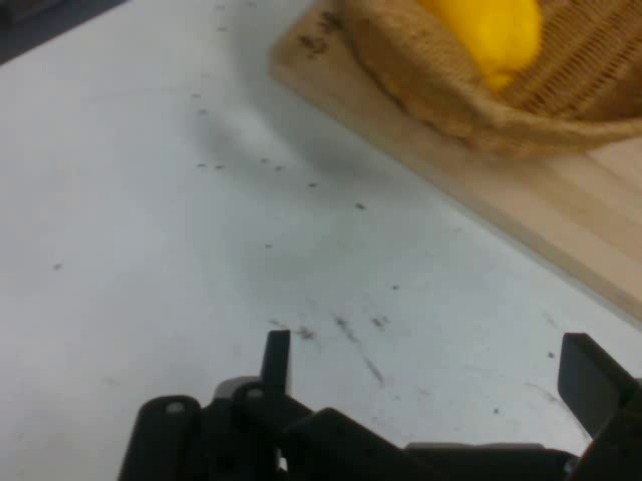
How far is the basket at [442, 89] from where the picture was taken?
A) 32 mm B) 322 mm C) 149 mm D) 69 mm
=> B
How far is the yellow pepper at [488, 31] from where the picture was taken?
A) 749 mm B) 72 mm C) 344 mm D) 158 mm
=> C
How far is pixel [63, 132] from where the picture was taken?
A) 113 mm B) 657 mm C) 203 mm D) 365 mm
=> D
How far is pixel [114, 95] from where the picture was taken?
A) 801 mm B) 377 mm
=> B
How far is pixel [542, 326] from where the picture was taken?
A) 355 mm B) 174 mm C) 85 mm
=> A
